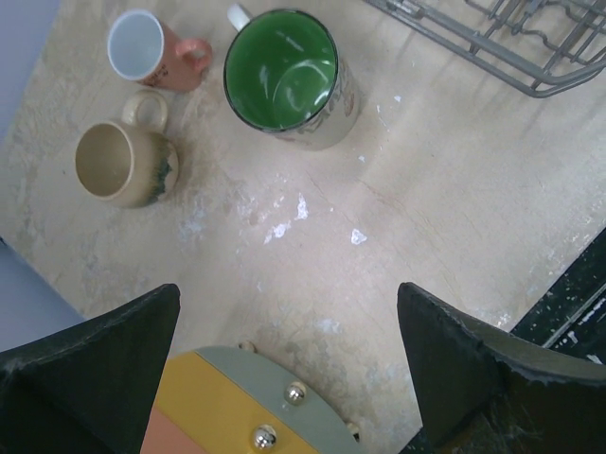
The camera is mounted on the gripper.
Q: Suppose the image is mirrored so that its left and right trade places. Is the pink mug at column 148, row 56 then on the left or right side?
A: right
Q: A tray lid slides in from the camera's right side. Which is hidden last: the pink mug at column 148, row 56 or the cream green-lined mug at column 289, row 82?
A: the pink mug
